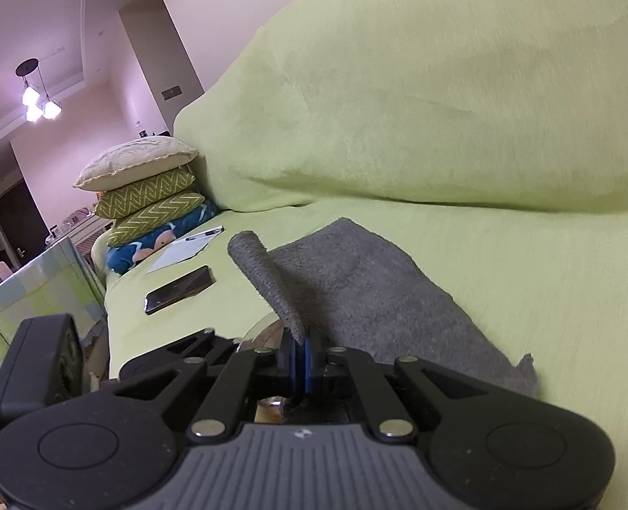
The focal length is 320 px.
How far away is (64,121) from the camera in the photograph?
8.404 feet

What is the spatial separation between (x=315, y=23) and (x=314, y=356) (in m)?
0.549

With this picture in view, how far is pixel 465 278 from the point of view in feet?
0.960

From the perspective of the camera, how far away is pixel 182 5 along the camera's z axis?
1.109m

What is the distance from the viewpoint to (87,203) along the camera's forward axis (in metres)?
2.833

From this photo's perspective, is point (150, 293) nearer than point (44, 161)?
Yes

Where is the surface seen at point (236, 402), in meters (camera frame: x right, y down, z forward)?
(-0.017, 0.033, 0.064)

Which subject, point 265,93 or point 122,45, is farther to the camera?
point 122,45

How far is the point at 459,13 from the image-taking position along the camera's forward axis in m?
0.263

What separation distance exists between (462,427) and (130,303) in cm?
77.5

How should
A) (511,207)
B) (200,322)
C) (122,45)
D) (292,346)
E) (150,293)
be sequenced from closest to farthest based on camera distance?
(292,346) < (511,207) < (200,322) < (150,293) < (122,45)

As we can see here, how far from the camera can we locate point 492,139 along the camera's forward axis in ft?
1.068

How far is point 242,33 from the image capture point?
971 mm

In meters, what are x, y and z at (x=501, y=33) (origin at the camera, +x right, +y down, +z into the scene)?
(0.207, -0.240, 0.240)

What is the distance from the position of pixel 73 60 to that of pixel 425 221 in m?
3.625

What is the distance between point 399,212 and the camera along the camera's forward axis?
507 mm

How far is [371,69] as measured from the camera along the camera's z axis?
41.3cm

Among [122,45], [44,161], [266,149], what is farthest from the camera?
[44,161]

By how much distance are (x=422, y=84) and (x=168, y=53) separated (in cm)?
261.3

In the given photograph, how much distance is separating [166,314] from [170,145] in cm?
68.0

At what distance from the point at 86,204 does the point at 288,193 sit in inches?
124.99

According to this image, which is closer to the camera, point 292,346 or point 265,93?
point 292,346

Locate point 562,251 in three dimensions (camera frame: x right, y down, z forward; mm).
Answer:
(250, -4, 252)
